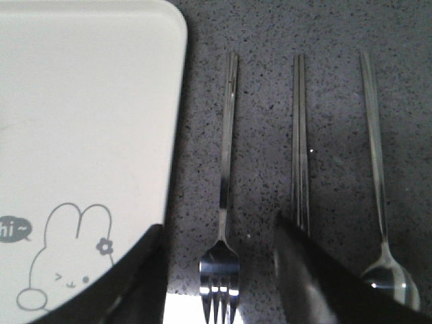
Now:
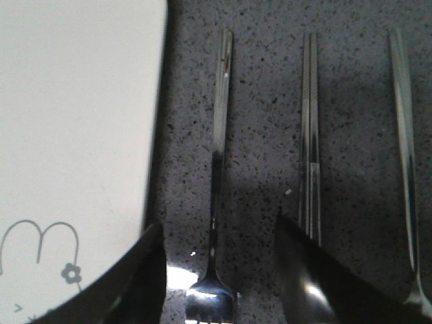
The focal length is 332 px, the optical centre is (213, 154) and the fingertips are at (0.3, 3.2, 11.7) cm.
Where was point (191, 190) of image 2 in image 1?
[204, 177]
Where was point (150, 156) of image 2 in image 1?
[172, 151]
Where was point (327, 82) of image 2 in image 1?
[312, 92]
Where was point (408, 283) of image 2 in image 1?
[380, 251]
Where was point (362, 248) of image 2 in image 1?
[343, 223]
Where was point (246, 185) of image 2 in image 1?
[248, 174]
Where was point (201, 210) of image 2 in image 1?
[212, 194]
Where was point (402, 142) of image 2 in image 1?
[372, 138]
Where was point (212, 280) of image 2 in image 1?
[222, 248]
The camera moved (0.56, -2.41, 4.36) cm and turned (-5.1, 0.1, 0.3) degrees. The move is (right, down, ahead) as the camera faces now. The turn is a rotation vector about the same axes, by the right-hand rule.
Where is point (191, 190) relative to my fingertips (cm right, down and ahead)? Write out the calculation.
Same point in image 1: (204, 177)
Lens distortion: small
Without the rotation = (204, 177) rotated by (5.1, -0.1, -0.3) degrees = (203, 147)
Shift in y = 147 - 190 = -43 px
Pixels from centre = 147 - 154 = -7 px
Depth = (focal length * move down - pixels from centre * move ahead) / shift = (332 * (-2.41) - (-7) * 4.36) / (-43) = (-800.12 - (-30.52)) / (-43) = -769.6 / (-43) = 17.9 cm
Right of the camera = (x - centre x) * depth / focal length = (191 - 213) * 17.9 / 332 = -1.2 cm
Down from the camera = (y - centre y) * depth / focal length = (190 - 154) * 17.9 / 332 = 1.9 cm
Offset = (right, down, depth) - fingertips = (-1.2, 1.9, 17.9) - (0.3, 3.2, 11.7) = (-1.5, -1.3, 6.2) cm
Between the fingers? no
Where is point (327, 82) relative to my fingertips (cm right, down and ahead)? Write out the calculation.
Same point in image 1: (312, 92)
Lens distortion: small
Without the rotation = (312, 92) rotated by (5.1, -0.1, -0.3) degrees = (313, 60)
Shift in y = 60 - 82 = -22 px
Pixels from centre = 60 - 154 = -94 px
Depth = (focal length * move down - pixels from centre * move ahead) / shift = (332 * (-2.41) - (-94) * 4.36) / (-22) = (-800.12 - (-409.84)) / (-22) = -390.28 / (-22) = 17.7 cm
Right of the camera = (x - centre x) * depth / focal length = (327 - 213) * 17.7 / 332 = 6.1 cm
Down from the camera = (y - centre y) * depth / focal length = (82 - 154) * 17.7 / 332 = -3.8 cm
Offset = (right, down, depth) - fingertips = (6.1, -3.8, 17.7) - (0.3, 3.2, 11.7) = (5.8, -7.0, 6.0) cm
Between the fingers? no
